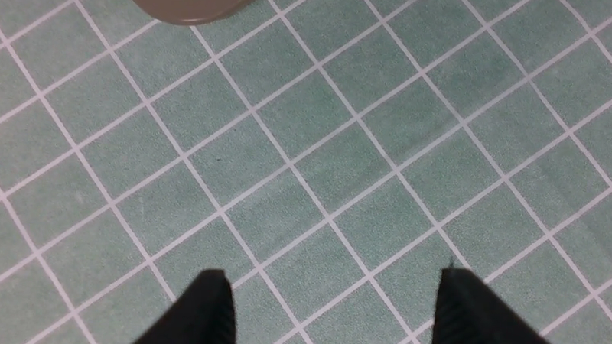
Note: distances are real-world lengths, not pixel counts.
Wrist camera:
| pixel (x=213, y=184) to pixel (x=467, y=42) dist | 16.8 cm |
| camera depth of pixel (x=463, y=210) | 38.3 cm |
| pixel (x=390, y=189) range from camera | 38.6 cm |
| pixel (x=467, y=42) depth from viewpoint | 39.9 cm |
| Distance (pixel (x=390, y=189), pixel (x=467, y=118)) | 6.1 cm |
| est. distance pixel (x=259, y=260) to pixel (x=607, y=67) | 22.8 cm |
